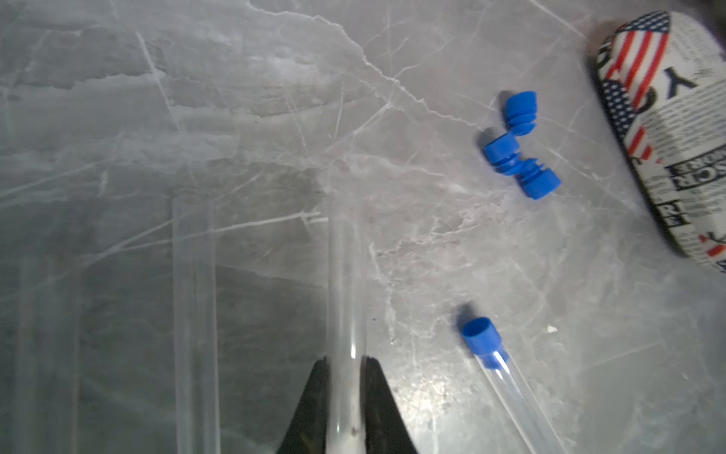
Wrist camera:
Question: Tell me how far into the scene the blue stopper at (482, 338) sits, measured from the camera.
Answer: ~12.0cm

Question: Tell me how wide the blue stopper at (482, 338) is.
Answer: ~1.5cm

